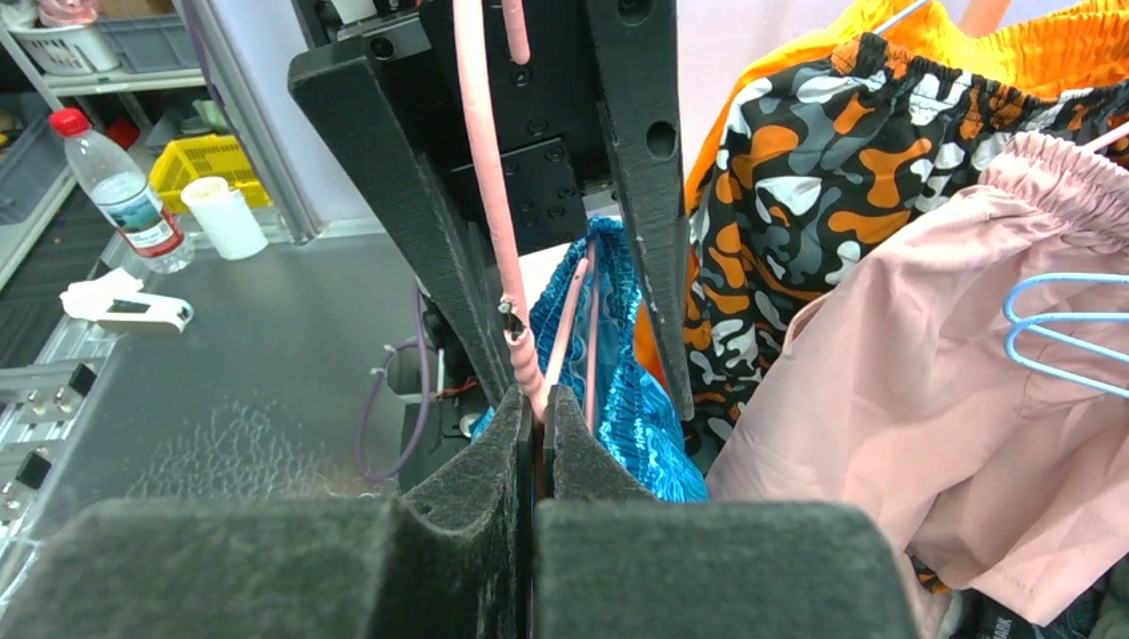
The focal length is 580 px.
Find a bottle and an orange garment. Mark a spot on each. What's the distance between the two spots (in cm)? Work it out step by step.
Bottle: at (111, 179), depth ≈ 69.5 cm
Orange garment: at (1056, 53), depth ≈ 36.5 cm
Gap in the image plane ≈ 86.9 cm
Depth gap = 69.5 - 36.5 = 33.0 cm
Straight-line distance = √(gap in the image plane² + depth gap²) = √(86.9² + 33.0²) = 93.0 cm
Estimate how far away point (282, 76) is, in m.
0.684
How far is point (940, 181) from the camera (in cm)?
38.5
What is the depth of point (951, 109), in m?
0.353
